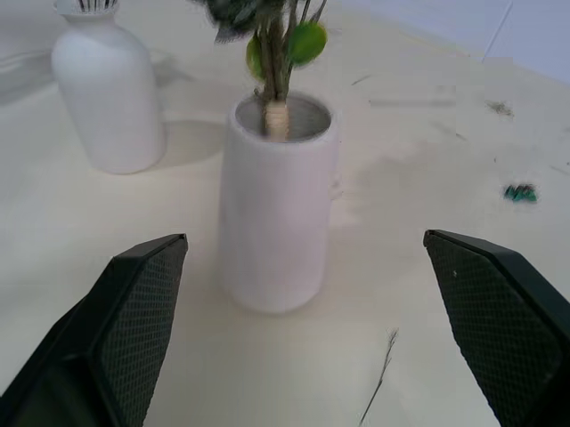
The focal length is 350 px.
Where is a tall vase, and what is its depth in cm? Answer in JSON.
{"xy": [101, 66], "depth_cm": 26.3}
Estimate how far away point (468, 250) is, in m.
0.08
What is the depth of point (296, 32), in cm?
16.0
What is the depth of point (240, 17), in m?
0.14
